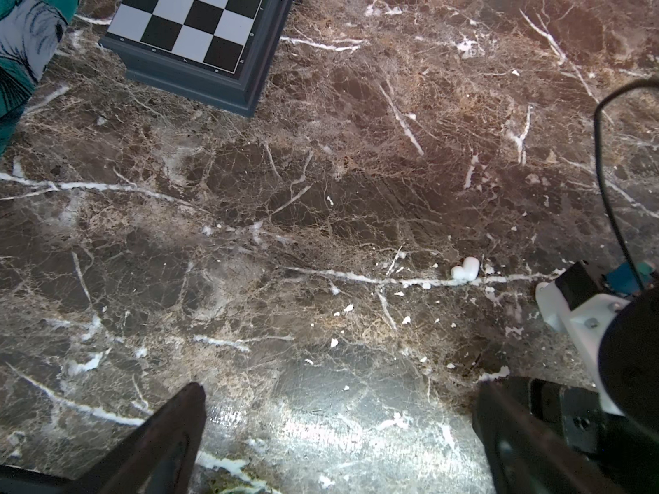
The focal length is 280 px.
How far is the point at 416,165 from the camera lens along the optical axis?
0.925 ft

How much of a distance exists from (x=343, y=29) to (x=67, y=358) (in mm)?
388

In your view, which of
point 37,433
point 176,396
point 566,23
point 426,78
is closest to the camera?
point 176,396

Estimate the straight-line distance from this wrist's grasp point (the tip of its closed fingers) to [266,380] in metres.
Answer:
0.164

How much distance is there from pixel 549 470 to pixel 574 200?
32.8cm

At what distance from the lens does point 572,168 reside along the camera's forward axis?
0.297 m

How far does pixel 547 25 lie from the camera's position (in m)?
0.326

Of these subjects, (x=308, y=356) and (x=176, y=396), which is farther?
(x=308, y=356)

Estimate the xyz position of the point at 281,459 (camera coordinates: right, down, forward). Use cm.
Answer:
(-3.9, 16.0, 23.1)

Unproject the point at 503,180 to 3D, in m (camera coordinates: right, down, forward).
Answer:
(0.185, -0.067, 0.288)

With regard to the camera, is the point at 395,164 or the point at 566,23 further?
the point at 566,23

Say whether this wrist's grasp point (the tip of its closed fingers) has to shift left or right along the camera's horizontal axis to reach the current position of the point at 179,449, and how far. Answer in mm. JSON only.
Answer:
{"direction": "left", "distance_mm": 46}

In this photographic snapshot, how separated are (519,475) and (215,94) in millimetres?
309

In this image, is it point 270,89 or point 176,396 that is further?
point 270,89

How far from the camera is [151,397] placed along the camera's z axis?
0.754ft

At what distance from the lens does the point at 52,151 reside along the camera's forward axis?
253 millimetres

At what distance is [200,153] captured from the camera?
26.4 centimetres

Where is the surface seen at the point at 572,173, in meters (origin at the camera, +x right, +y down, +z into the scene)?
(0.269, -0.077, 0.297)

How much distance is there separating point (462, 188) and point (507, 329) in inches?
5.34

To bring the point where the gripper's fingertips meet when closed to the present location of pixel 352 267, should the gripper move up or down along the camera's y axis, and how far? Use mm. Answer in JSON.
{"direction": "up", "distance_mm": 30}

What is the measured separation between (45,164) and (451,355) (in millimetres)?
397

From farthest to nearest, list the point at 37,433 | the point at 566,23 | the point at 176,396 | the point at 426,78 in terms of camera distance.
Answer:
the point at 566,23 → the point at 426,78 → the point at 37,433 → the point at 176,396

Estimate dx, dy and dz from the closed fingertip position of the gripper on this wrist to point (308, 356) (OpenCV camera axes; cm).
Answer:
(-2.0, 4.1, 14.9)

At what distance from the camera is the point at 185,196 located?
10.11 inches

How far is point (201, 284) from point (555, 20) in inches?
19.58

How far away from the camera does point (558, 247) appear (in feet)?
0.923

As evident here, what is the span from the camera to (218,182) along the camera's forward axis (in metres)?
0.261
